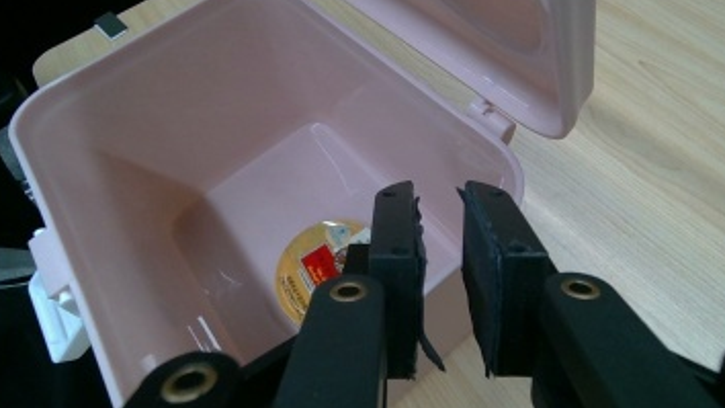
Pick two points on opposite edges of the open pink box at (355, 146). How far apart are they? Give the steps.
Physical size ≈ 22.6 cm
Endpoints: (38, 201), (579, 108)
Apparent size = √((579 - 38)² + (201 - 108)²) = 549 px
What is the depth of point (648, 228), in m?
0.28
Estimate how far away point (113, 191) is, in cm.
26.4
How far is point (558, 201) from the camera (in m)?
0.30
